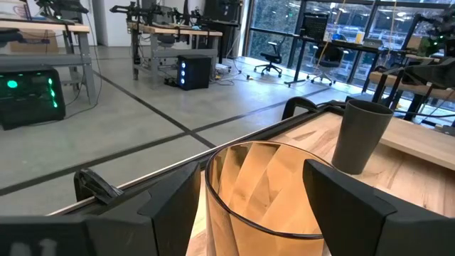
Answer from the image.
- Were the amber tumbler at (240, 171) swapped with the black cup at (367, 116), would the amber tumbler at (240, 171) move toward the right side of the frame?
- Yes
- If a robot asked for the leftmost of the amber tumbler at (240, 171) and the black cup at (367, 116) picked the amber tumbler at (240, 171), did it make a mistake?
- No
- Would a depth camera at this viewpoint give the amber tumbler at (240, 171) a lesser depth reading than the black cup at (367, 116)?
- Yes
